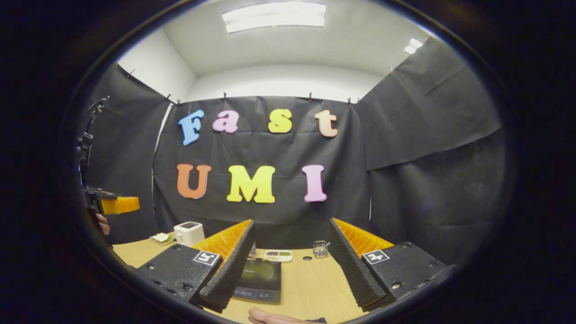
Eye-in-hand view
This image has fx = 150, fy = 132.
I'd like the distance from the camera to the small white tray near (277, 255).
Measured from the camera, the small white tray near (277, 255) is 72.2 cm away.
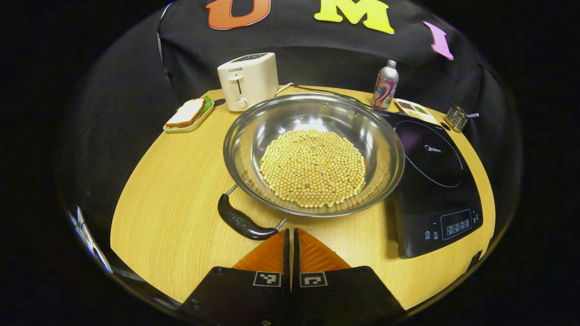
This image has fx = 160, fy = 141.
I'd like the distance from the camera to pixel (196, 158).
Measured from the camera, pixel (196, 158) is 28.5 cm away.
